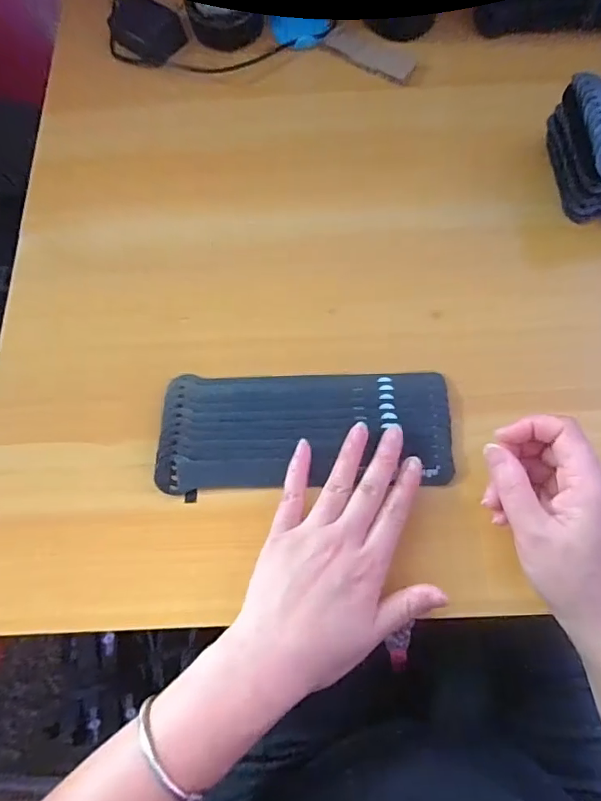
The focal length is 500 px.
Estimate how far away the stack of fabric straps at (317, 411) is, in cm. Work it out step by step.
Edge pixels: (158, 441), (453, 437)
True size ≈ 20.8 cm
Size in the image = √((453 − 158)² + (441 − 437)²) = 295 px
Depth = focal length × true size / size in the image = 500 × 20.8 / 295 = 35.3 cm
